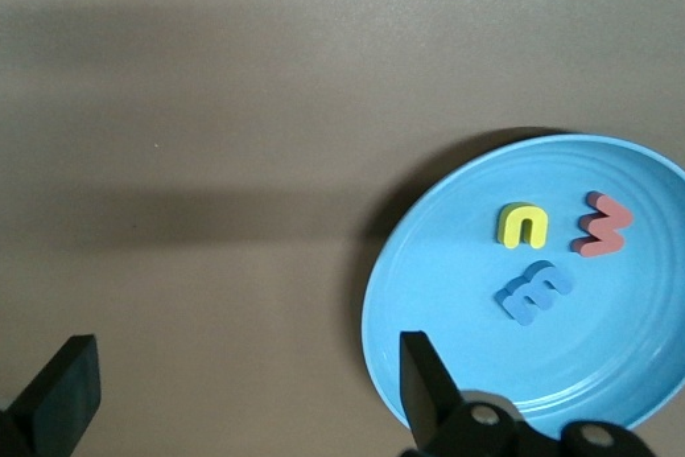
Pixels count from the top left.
Which direction along the image's vertical axis must the gripper shift to point at the blue plate near [651, 391]?
Down.

The blue plate near [651, 391] — how far ahead of the fingertips along the approach axis?
115mm.

How big is the sideways gap from the hand to the blue plate near [651, 391], and which way?
223mm to the right.

